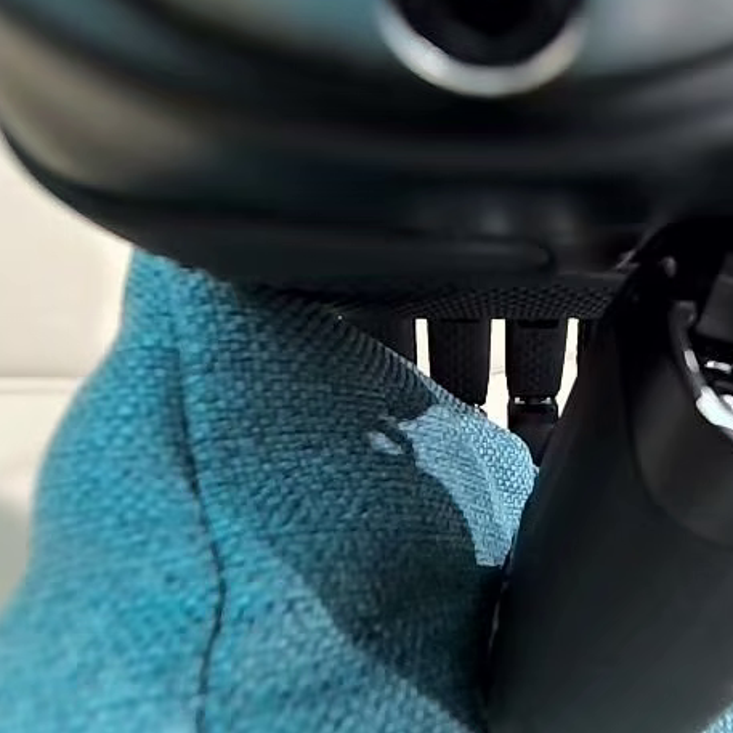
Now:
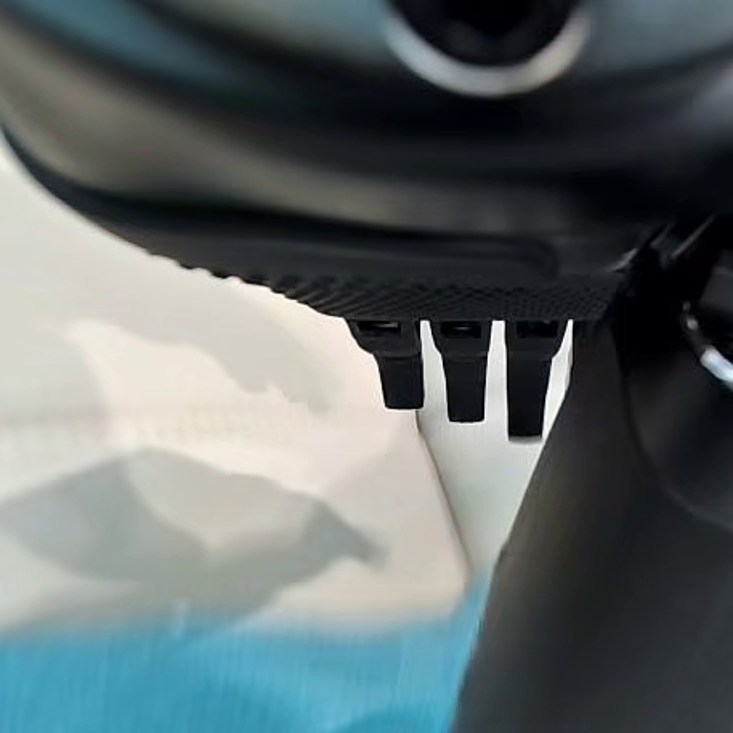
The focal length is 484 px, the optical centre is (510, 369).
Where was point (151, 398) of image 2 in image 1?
[24, 298]
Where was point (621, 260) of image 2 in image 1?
on the gripper
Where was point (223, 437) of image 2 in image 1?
[87, 337]
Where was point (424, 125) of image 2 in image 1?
on the gripper
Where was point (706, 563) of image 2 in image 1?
on the gripper
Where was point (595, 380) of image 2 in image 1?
on the gripper
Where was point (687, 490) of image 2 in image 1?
on the gripper
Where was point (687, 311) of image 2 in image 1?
on the gripper
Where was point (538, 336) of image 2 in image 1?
on the gripper
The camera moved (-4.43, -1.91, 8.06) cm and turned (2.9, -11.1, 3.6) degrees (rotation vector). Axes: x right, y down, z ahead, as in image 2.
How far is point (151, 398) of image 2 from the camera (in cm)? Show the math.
Match in image 1: (24, 298)
Lens distortion: small
Corrected for the turn = (24, 298) rotated by (-2.9, 11.1, -3.6) degrees = (183, 355)
Shift in y = 355 - 398 = -43 px
Pixels from centre = 355 - 369 = -14 px
Depth = (focal length · move down - pixels from centre · move ahead) / shift = (484 · (-1.91) - (-14) · 8.06) / (-43) = (-924.44 - (-112.84)) / (-43) = -811.6 / (-43) = 18.9 cm
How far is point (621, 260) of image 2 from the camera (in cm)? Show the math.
Match in image 1: it moves with the camera, so can't triangulate
Depth by eye ≈ 6.4 cm
